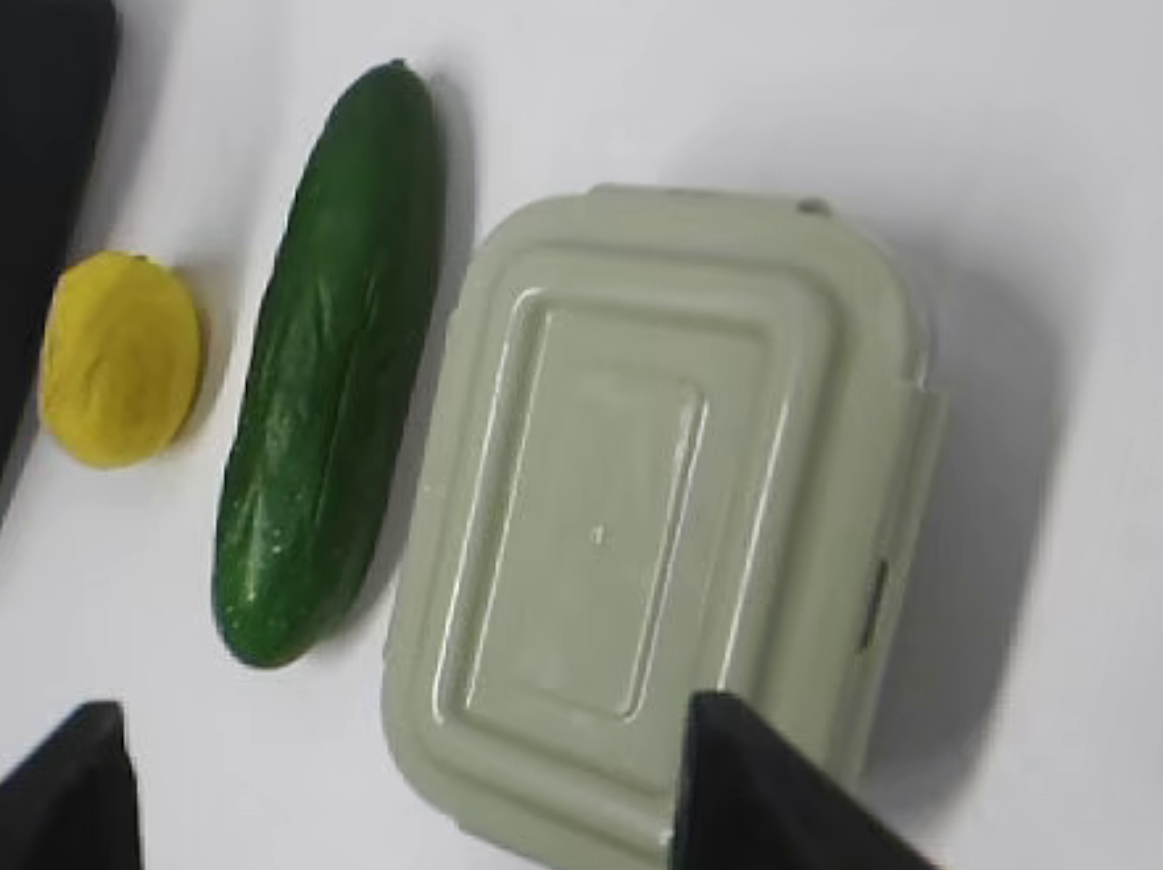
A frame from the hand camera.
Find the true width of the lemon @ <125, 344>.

46 mm.

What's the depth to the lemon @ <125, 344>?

386 mm.

